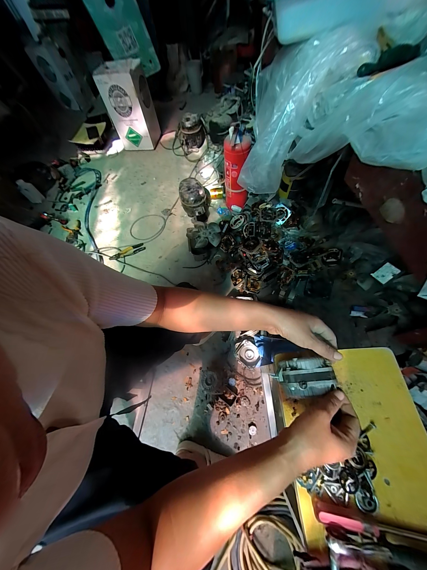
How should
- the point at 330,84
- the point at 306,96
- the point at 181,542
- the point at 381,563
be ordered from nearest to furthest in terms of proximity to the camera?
the point at 181,542 → the point at 381,563 → the point at 330,84 → the point at 306,96

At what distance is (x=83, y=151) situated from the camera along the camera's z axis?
1411 mm

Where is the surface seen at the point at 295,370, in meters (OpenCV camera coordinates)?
(0.137, 0.143, 0.318)

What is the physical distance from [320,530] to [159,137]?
78.54 inches

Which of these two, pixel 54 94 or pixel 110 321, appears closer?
pixel 110 321

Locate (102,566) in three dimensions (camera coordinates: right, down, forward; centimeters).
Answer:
(-10.3, 26.0, 17.5)

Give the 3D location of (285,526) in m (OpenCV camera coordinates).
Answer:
(0.214, 0.720, 0.565)

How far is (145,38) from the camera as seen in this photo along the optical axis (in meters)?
1.108

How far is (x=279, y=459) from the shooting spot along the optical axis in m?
0.241

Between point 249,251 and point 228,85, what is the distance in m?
1.678

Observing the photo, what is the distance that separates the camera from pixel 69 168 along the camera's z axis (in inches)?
51.49

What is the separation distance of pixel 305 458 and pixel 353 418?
102 mm

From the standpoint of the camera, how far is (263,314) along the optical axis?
31.7 centimetres

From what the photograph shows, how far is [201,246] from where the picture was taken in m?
0.973

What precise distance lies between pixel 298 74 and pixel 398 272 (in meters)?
0.831

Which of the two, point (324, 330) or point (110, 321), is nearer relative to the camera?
point (110, 321)

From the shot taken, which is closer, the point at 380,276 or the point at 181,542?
the point at 181,542

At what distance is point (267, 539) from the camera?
591 mm

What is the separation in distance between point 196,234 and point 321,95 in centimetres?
70.0

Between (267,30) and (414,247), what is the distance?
794mm

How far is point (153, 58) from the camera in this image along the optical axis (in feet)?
3.856

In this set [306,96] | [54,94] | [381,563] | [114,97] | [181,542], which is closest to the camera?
[181,542]

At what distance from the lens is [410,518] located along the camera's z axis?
0.288 m
